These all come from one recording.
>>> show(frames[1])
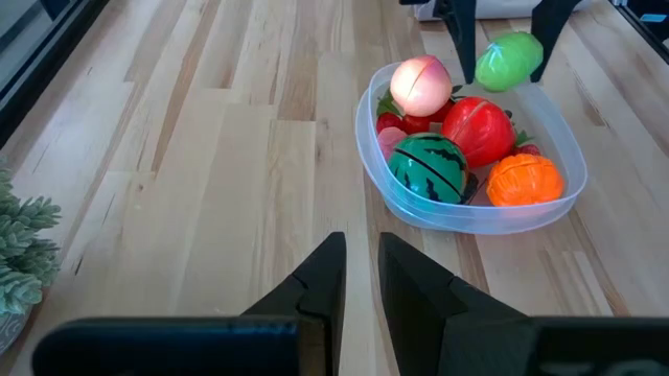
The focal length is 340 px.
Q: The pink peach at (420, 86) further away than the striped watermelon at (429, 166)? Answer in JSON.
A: {"result": true}
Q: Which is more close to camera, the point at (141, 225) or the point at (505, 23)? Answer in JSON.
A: {"result": "point at (141, 225)"}
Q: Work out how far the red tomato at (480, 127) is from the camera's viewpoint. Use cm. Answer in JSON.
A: {"result_cm": 25.3}
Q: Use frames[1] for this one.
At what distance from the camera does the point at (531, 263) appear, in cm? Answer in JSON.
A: {"result_cm": 26.1}
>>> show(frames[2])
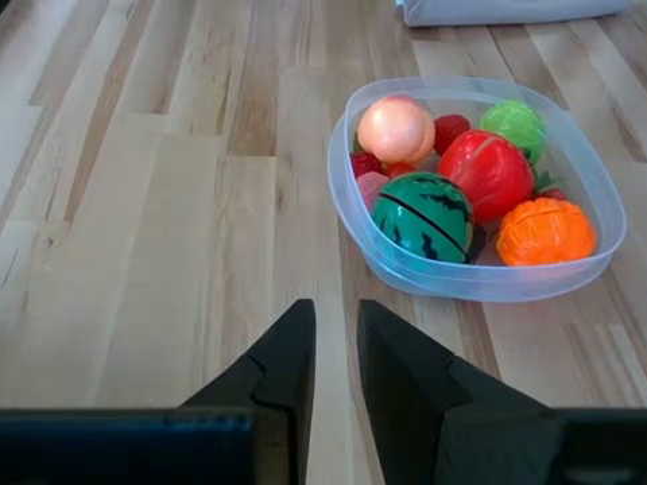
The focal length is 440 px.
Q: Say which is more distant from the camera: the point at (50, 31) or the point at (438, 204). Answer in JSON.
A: {"result": "point at (50, 31)"}
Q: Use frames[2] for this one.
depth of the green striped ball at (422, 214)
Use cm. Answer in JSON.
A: {"result_cm": 24.3}
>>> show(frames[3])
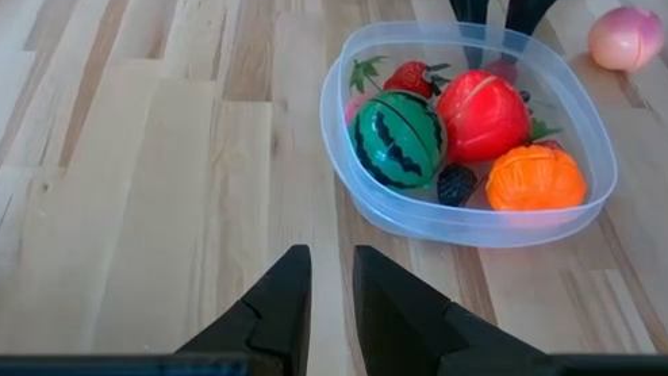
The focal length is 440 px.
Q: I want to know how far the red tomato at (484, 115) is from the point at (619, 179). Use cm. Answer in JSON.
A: {"result_cm": 14.0}
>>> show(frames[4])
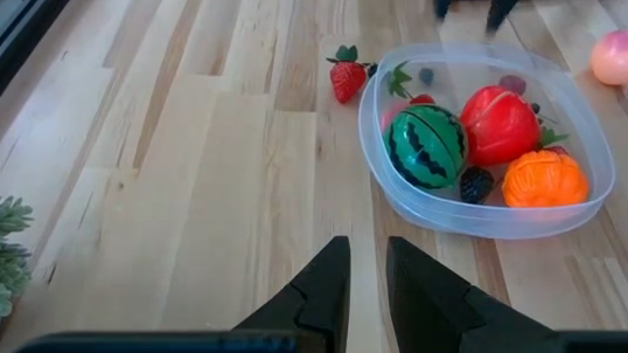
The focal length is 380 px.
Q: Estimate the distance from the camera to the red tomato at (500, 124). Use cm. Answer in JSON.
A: {"result_cm": 24.7}
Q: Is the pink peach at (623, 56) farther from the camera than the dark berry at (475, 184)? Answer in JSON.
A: {"result": true}
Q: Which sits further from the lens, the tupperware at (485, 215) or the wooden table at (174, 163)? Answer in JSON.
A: {"result": "wooden table"}
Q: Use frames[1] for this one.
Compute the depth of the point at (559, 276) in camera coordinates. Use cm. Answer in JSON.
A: {"result_cm": 25.6}
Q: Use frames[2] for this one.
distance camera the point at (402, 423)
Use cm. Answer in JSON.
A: {"result_cm": 7.5}
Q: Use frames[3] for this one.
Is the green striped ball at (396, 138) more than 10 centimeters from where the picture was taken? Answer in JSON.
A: {"result": true}
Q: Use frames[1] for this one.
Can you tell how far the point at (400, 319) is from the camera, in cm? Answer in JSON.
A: {"result_cm": 8.2}
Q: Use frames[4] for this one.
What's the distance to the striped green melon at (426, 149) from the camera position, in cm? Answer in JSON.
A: {"result_cm": 23.4}
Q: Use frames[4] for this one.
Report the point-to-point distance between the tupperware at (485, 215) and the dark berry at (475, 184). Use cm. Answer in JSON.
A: {"result_cm": 2.9}
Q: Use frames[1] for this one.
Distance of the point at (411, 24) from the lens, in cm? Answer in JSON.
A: {"result_cm": 44.5}
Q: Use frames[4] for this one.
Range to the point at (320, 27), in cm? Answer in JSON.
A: {"result_cm": 41.5}
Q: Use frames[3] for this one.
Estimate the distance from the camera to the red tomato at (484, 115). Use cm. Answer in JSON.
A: {"result_cm": 26.1}
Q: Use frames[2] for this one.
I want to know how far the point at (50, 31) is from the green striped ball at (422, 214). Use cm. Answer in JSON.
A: {"result_cm": 39.8}
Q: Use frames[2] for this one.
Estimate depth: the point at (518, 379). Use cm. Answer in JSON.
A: {"result_cm": 25.0}
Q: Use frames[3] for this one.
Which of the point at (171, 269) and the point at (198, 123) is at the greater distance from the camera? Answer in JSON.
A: {"result": "point at (198, 123)"}
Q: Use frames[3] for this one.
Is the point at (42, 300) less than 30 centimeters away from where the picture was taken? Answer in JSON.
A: {"result": true}
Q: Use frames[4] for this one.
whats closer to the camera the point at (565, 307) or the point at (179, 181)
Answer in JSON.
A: {"result": "point at (565, 307)"}
